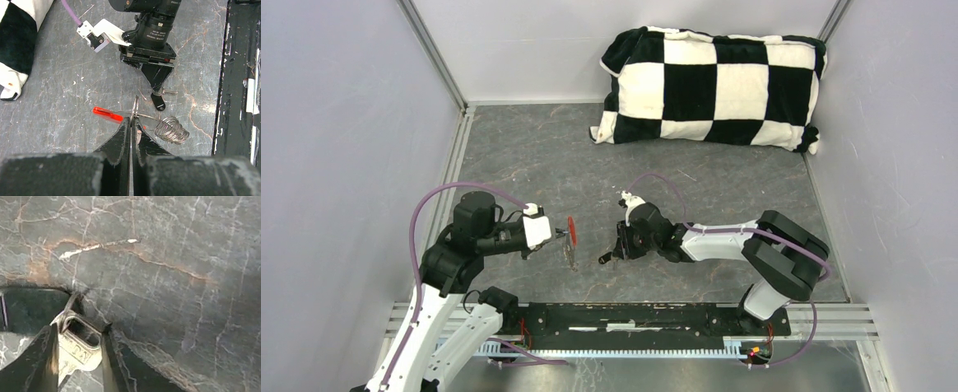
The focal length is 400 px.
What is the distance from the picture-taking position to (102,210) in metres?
0.144

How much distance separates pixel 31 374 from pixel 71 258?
2.68 inches

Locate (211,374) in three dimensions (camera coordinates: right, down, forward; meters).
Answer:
(0.027, 0.028, 0.143)

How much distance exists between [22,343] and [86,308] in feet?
0.126

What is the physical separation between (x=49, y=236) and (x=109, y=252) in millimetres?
26

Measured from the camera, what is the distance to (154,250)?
140 millimetres

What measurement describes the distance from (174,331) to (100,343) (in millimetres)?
26

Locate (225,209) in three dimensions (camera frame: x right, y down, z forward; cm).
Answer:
(2.9, -2.7, 12.8)

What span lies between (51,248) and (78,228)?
1.5cm

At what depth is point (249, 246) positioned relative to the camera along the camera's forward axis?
128 mm

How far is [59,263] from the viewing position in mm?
155

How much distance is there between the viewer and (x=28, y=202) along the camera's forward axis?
0.507ft

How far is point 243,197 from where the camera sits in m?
0.126

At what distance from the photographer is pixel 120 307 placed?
0.150 m

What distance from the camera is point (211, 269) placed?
5.29 inches

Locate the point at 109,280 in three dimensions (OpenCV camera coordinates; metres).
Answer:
(-0.008, -0.005, 0.149)

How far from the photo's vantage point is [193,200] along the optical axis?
131 millimetres

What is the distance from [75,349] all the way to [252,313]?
6.6 cm
